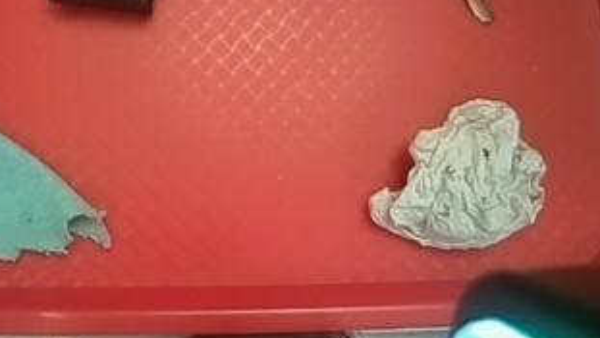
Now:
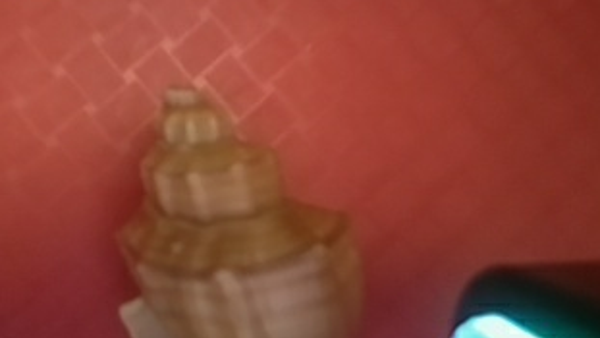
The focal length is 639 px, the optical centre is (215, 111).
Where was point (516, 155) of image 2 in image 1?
out of view
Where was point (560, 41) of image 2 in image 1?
out of view
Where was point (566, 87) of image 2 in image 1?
out of view
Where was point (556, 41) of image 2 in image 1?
out of view
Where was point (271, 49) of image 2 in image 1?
out of view
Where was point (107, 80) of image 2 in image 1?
out of view
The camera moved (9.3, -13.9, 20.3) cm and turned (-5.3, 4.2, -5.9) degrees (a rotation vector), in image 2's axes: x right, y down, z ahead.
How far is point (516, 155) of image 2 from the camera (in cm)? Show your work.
Same point in image 1: out of view, so can't triangulate
Depth ≈ 12.0 cm
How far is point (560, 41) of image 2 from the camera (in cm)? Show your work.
Same point in image 1: out of view, so can't triangulate
Depth ≈ 12.1 cm
